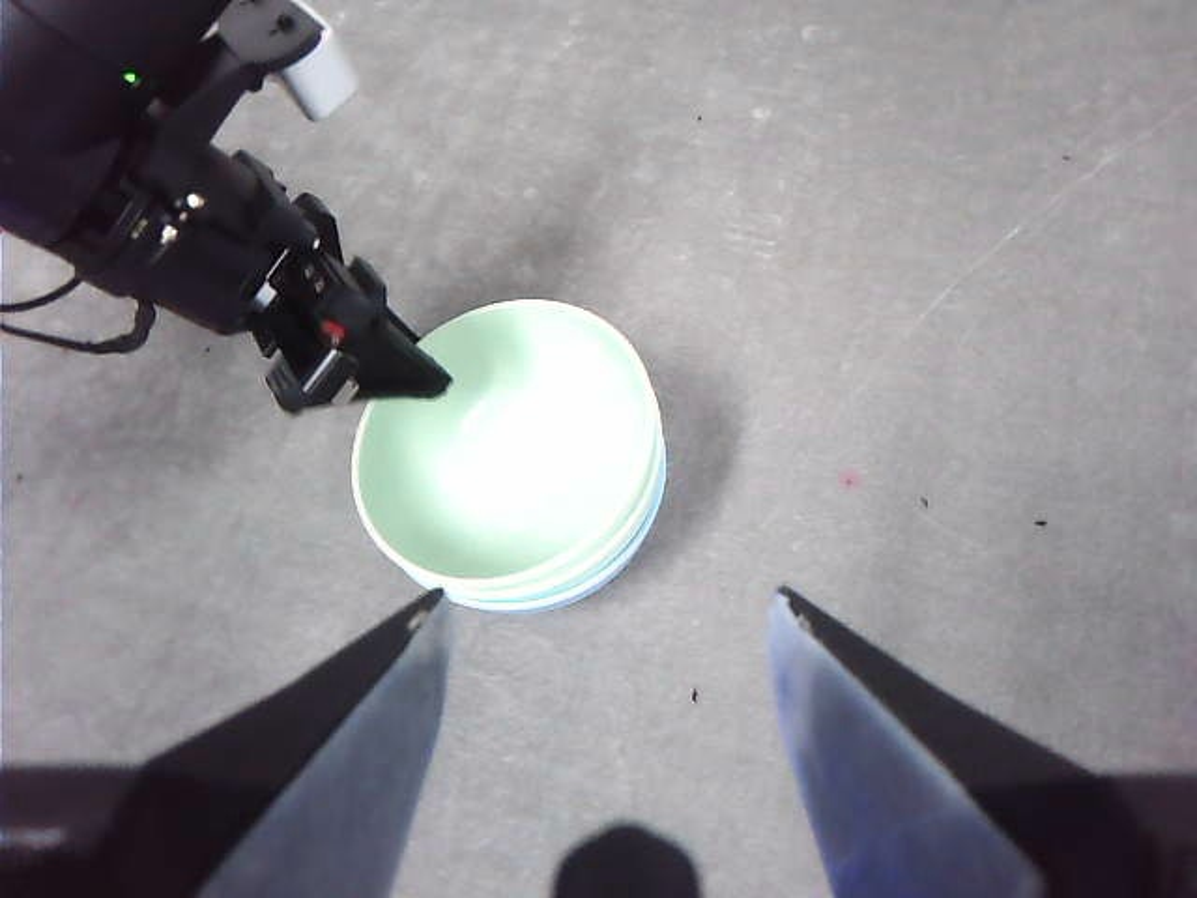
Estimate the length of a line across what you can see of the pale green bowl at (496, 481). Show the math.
Physical size ≈ 13.3 cm
Opposite edges: (366, 528), (641, 366)
Apparent size = √((641 − 366)² + (528 − 366)²) = 319 px
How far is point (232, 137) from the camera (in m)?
0.58
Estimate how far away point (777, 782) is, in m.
0.36
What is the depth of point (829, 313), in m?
0.47
